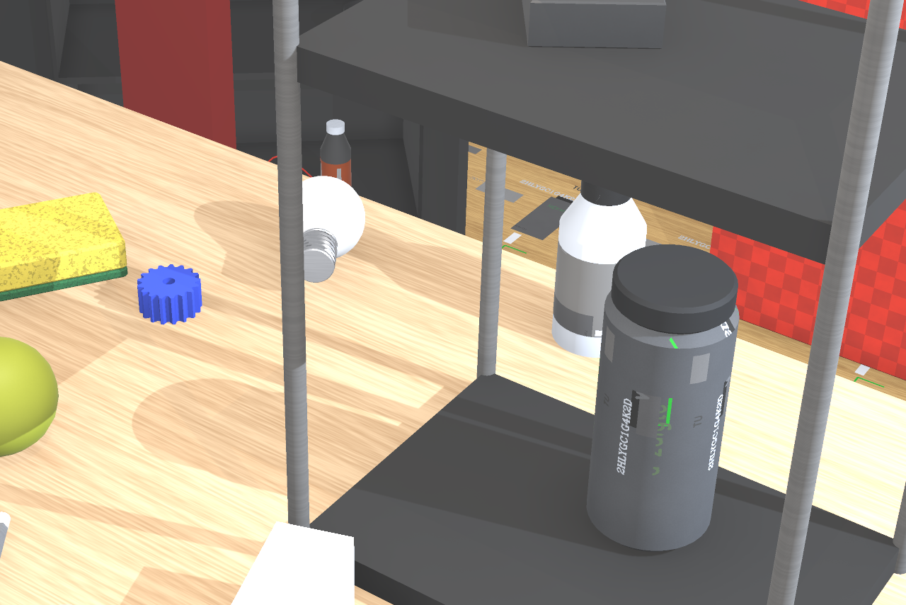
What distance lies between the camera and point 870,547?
0.916m

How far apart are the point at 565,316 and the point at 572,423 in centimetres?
9.8

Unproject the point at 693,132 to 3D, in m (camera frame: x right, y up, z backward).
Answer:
(0.095, 0.067, -0.703)

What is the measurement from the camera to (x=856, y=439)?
1019 mm

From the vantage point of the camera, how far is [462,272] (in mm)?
1155

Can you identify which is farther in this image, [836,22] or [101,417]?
[101,417]

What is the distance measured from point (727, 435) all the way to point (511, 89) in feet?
1.175

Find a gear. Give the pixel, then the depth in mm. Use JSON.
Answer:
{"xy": [169, 294], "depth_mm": 1089}

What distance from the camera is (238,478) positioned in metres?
0.975

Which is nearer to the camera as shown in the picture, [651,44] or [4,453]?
[651,44]

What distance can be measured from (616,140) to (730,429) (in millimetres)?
368

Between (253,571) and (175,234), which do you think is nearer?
(253,571)

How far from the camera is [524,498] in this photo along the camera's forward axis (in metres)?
0.941

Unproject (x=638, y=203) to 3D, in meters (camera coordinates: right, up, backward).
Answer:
(0.318, 0.169, -3.049)

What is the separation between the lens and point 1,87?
135.2 centimetres

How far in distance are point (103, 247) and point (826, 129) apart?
0.554 meters

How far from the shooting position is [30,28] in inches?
104.20

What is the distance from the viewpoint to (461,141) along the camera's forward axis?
2.571m

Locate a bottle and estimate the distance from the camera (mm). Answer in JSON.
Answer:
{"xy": [591, 263], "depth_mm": 1043}
